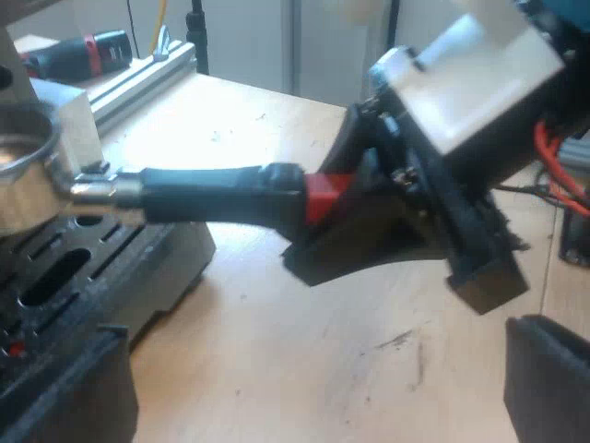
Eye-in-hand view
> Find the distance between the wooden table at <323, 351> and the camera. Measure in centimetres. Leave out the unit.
39.4
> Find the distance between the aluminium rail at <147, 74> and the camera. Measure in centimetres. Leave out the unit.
65.2
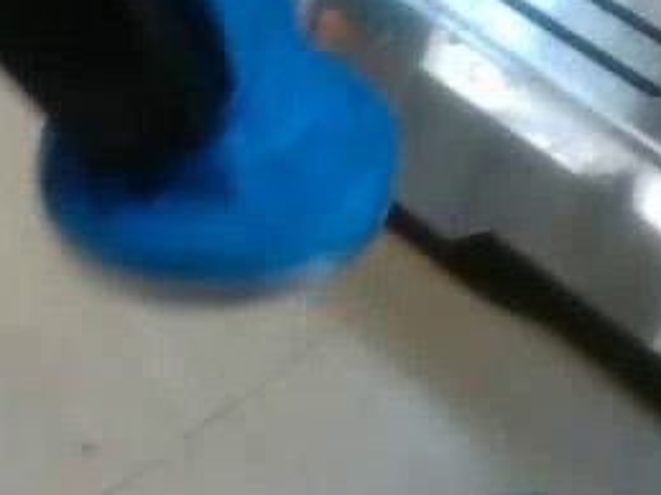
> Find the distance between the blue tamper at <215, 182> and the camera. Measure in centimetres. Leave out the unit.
20.3
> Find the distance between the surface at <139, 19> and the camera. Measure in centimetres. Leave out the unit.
18.5
